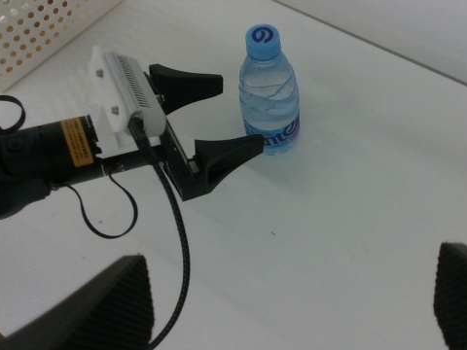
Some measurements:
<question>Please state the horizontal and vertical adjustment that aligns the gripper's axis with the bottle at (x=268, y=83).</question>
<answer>1.5 centimetres to the left, then 0.9 centimetres up</answer>
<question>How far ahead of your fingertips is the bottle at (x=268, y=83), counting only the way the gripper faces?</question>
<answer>34.3 centimetres</answer>
